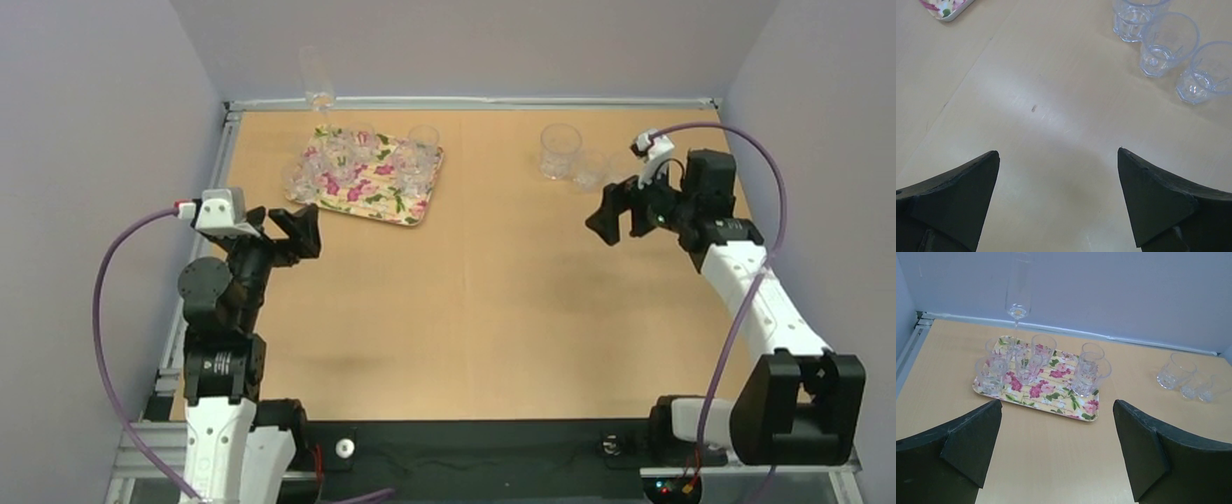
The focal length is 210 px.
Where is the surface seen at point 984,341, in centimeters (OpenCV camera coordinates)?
(-22.6, -11.1, 56.8)

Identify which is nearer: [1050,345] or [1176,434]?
[1176,434]

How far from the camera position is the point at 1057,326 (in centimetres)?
69.6

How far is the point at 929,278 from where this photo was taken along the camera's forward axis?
1.743 feet

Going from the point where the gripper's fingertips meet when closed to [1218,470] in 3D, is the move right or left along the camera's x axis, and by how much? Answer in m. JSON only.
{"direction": "right", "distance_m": 0.044}

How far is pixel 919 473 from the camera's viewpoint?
0.07 metres

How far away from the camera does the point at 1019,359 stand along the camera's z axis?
53.1 centimetres

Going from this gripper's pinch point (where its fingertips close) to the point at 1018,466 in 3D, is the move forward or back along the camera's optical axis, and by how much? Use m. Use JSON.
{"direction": "forward", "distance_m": 0.232}

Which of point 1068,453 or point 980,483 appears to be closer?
point 980,483

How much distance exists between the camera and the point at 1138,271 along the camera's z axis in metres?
0.58

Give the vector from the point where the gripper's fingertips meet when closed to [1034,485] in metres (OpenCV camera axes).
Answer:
(-0.050, 0.172, 0.218)

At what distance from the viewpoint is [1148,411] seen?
1.825 ft

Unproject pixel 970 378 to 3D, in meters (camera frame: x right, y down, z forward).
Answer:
(-0.221, -0.007, 0.478)

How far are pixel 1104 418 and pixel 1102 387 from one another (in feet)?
0.33

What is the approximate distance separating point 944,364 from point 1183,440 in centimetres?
53.2

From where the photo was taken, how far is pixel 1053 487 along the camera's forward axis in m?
0.37

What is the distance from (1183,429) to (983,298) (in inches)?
26.35

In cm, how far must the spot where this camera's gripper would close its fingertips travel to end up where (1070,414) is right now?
33.9

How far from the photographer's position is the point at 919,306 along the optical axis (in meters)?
0.59

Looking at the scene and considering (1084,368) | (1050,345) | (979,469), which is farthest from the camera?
(1050,345)

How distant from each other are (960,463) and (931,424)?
1.198 feet

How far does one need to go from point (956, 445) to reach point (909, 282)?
63.9 centimetres

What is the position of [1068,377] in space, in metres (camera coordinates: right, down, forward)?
(0.008, -0.009, 0.554)

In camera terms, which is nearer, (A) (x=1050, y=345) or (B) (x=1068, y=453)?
(B) (x=1068, y=453)

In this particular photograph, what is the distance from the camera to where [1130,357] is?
2.288ft

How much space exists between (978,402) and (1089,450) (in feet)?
0.85

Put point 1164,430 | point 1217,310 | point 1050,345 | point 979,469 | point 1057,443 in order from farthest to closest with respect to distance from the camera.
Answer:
point 1217,310 > point 1050,345 > point 1057,443 > point 979,469 > point 1164,430
